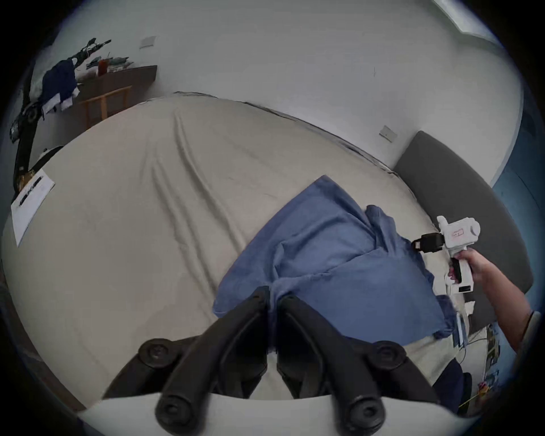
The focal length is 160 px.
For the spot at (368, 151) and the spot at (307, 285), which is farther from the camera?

The spot at (368, 151)

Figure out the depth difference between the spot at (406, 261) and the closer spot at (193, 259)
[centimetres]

About 13.3 cm

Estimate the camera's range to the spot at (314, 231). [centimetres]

About 28.4 cm

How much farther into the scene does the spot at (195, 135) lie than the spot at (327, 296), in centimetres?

About 22.0 cm

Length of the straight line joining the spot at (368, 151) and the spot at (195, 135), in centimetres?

About 136.7 cm

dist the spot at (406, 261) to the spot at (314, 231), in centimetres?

About 31.1 cm

